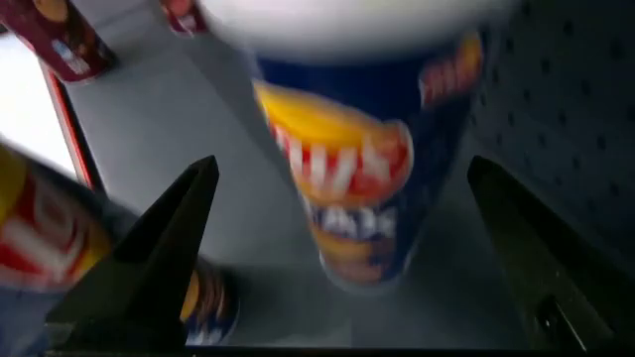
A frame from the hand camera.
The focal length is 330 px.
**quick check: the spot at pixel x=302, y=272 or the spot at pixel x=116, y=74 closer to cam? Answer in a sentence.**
Comparing the spot at pixel x=302, y=272 with the spot at pixel x=116, y=74, the nearer to the camera is the spot at pixel x=302, y=272.

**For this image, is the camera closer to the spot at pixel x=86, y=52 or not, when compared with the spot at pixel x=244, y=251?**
No

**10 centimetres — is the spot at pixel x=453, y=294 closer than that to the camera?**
No

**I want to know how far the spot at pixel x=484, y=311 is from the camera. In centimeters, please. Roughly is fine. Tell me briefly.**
The spot at pixel x=484, y=311 sits 21 centimetres from the camera.

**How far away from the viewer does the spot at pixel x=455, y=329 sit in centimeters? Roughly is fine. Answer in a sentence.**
In camera coordinates, the spot at pixel x=455, y=329 has a depth of 20 centimetres.

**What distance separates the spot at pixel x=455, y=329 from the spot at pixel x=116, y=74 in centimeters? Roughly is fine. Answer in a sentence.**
In the real scene, the spot at pixel x=455, y=329 and the spot at pixel x=116, y=74 are separated by 42 centimetres, point to point.

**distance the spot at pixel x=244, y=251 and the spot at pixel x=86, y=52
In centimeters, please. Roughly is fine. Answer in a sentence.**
Measured point to point, the spot at pixel x=244, y=251 and the spot at pixel x=86, y=52 are 29 centimetres apart.

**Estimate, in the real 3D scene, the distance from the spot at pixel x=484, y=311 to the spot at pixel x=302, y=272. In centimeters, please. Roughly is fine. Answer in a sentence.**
A string stretched from the spot at pixel x=484, y=311 to the spot at pixel x=302, y=272 would measure 12 centimetres.

